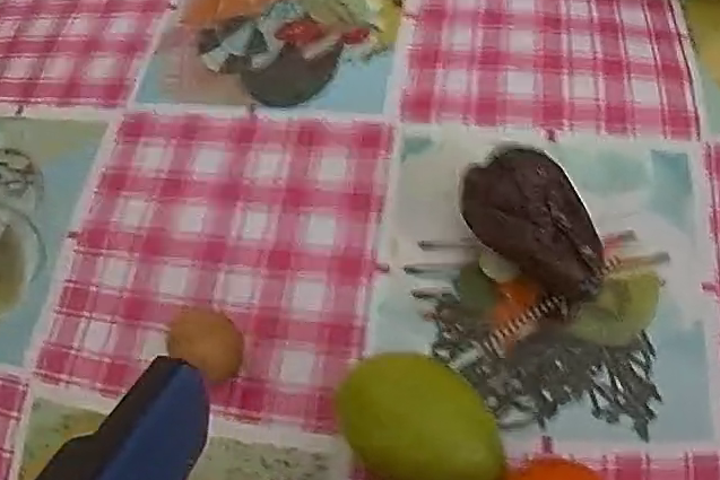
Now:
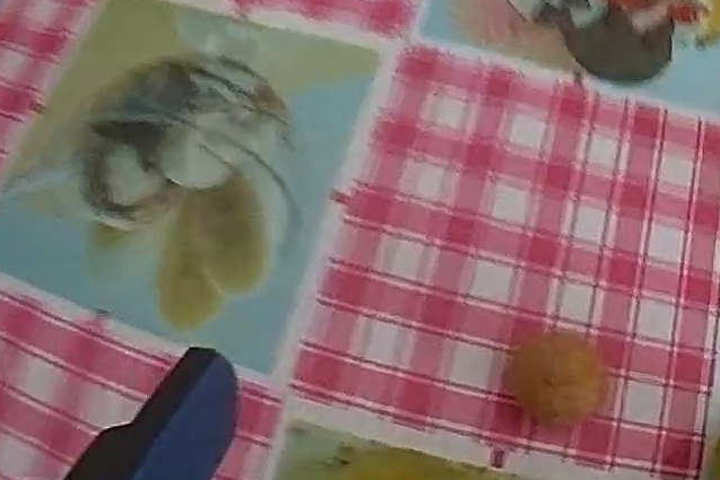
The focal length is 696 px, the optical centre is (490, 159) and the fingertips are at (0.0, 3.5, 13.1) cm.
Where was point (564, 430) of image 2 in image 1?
[226, 394]
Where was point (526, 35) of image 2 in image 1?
[213, 85]
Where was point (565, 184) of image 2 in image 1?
[236, 197]
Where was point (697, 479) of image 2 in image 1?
[347, 432]
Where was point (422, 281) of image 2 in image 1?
[124, 287]
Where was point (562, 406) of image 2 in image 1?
[214, 374]
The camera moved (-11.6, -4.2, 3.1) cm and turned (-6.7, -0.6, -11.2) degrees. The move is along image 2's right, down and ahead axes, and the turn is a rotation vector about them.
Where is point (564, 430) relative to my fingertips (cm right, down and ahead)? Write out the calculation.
Same point in image 1: (226, 394)
Lens distortion: too large to triangulate
Estimated depth ~ 18.5 cm
Right of the camera ~ 2.1 cm
Down from the camera ~ 7.7 cm
From the fingertips = (right, down, depth) - fingertips = (2.1, 7.7, 18.5) - (0.0, 3.5, 13.1) = (2.1, 4.2, 5.4) cm
Between the fingers? no
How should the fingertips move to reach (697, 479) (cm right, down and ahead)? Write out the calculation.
Same point in image 1: (347, 432)
Lens distortion: too large to triangulate
Estimated depth ~ 18.2 cm
Right of the camera ~ 6.1 cm
Down from the camera ~ 9.4 cm
From the fingertips = (right, down, depth) - fingertips = (6.1, 9.4, 18.2) - (0.0, 3.5, 13.1) = (6.1, 5.9, 5.1) cm
Between the fingers? no
